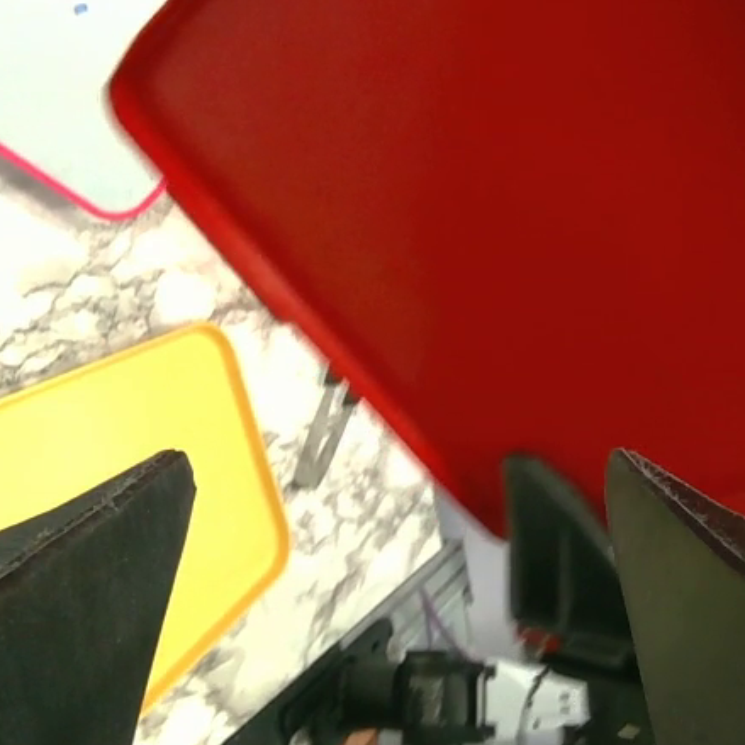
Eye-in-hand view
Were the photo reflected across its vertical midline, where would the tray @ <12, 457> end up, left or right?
right
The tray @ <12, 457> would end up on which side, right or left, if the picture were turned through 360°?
left
